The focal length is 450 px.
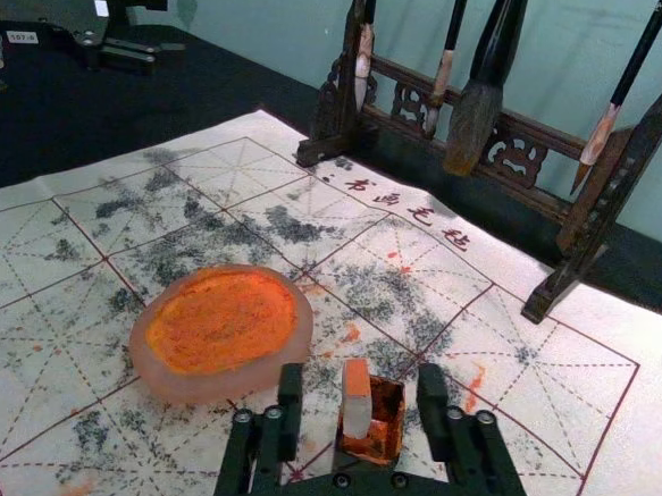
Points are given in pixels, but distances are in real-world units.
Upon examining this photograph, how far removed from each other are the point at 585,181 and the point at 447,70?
0.406ft

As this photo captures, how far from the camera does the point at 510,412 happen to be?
0.793 ft

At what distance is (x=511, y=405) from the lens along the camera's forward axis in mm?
245

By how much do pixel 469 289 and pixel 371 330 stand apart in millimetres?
79

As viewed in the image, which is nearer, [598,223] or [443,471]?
[443,471]

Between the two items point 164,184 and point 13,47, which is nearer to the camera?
point 13,47

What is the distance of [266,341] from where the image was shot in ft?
0.849

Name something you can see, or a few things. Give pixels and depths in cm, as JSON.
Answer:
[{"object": "small open box", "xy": [387, 434], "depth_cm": 21.0}, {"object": "small orange-ended block", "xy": [355, 400], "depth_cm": 14.8}, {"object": "round dish", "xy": [183, 391], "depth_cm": 23.4}, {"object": "grid-printed mat", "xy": [588, 371], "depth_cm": 26.8}]

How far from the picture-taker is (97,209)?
362 mm

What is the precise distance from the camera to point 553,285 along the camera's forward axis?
0.949 ft

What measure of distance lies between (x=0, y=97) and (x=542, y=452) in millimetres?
622

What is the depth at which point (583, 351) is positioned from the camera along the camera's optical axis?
0.280 m

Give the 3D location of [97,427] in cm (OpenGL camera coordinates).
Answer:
(-11.7, -9.0, -22.5)

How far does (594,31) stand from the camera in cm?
35.9

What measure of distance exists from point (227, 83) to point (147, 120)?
0.491 ft

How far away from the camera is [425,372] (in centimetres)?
15.5

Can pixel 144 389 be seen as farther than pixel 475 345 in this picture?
No

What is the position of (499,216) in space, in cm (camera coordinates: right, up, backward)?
(14.9, 2.8, -39.1)
